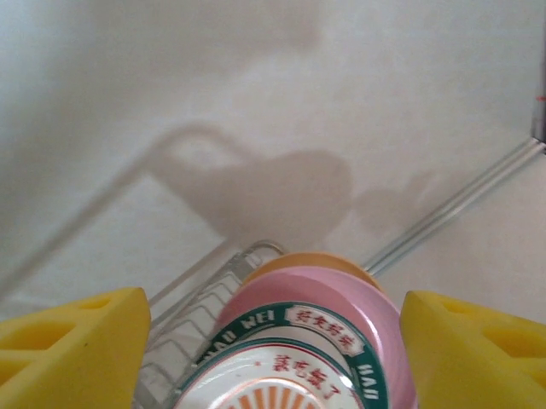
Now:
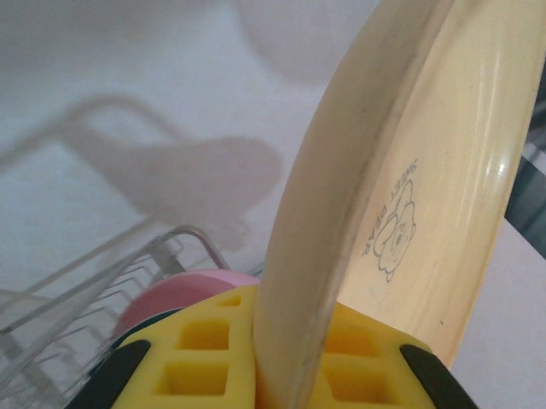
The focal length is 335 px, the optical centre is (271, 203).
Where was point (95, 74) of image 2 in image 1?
[173, 109]
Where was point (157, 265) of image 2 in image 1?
[237, 280]
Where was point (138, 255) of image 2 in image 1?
[222, 273]
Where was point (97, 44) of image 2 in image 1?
[174, 82]
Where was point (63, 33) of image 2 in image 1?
[147, 78]
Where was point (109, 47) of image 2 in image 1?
[183, 83]
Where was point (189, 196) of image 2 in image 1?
[263, 214]
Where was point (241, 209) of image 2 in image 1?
[313, 223]
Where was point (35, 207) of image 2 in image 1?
[132, 236]
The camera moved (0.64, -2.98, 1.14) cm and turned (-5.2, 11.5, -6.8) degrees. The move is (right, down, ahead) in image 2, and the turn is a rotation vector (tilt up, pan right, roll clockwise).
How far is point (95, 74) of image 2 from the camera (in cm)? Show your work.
Same point in image 1: (173, 109)
Lens distortion: small
Corrected for the turn = (173, 109) rotated by (5.2, -11.5, 6.8) degrees = (105, 49)
Disparity in y = 49 - 74 = -25 px
Pixels from centre = 49 - 203 = -154 px
Depth = (focal length × move down - pixels from centre × move ahead) / disparity = (335 × (-2.98) - (-154) × 1.14) / (-25) = (-998.3 - (-175.56)) / (-25) = -822.74 / (-25) = 32.9 cm
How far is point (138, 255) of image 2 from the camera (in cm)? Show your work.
Same point in image 1: (222, 273)
Lens distortion: small
Corrected for the turn = (222, 273) rotated by (5.2, -11.5, 6.8) degrees = (145, 234)
Disparity in y = 234 - 255 = -21 px
Pixels from centre = 234 - 203 = 31 px
Depth = (focal length × move down - pixels from centre × move ahead) / disparity = (335 × (-2.98) - 31 × 1.14) / (-21) = (-998.3 - 35.34) / (-21) = -1033.64 / (-21) = 49.2 cm
